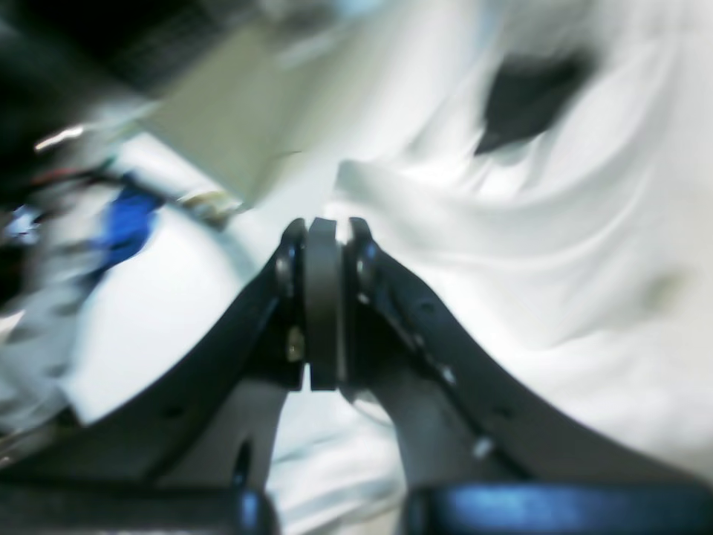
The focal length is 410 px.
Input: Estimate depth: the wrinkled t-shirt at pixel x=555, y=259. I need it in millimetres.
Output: 280
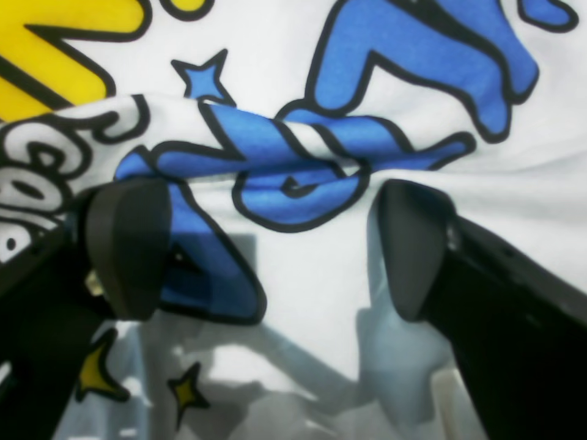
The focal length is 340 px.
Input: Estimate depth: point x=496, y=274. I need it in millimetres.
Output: 88
